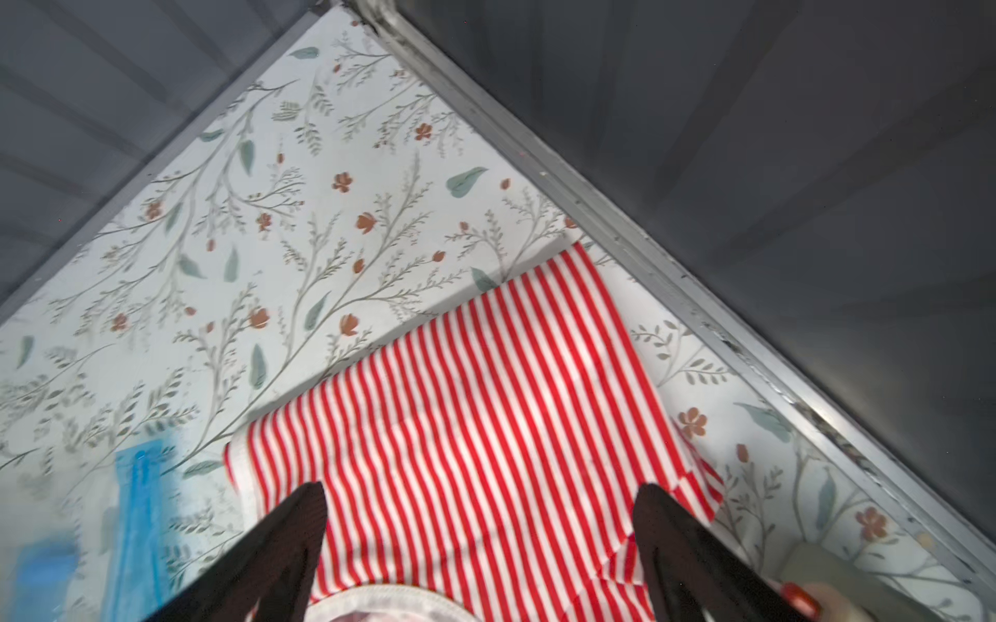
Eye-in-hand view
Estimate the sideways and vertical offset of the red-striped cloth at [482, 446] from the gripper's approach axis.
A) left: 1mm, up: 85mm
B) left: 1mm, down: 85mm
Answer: B) left: 1mm, down: 85mm
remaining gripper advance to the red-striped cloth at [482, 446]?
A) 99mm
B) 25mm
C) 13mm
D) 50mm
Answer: A) 99mm
